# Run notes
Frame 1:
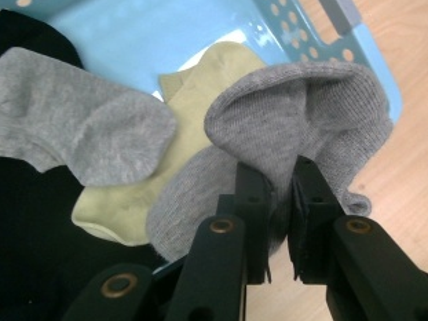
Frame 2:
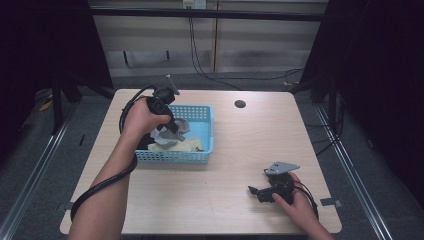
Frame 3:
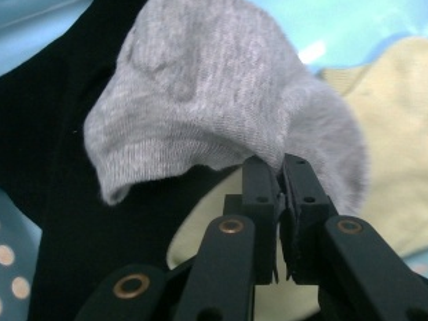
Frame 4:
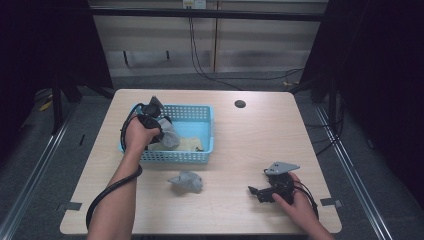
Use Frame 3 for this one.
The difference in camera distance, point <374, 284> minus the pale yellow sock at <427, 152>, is -9 cm.
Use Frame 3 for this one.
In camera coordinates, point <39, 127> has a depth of 14 cm.
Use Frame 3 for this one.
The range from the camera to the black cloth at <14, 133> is 14 cm.
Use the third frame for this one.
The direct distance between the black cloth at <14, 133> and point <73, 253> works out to 6 cm.
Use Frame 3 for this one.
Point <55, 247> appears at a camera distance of 14 cm.
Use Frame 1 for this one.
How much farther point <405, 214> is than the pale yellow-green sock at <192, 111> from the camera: 4 cm.
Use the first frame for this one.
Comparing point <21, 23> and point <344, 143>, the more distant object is point <21, 23>.
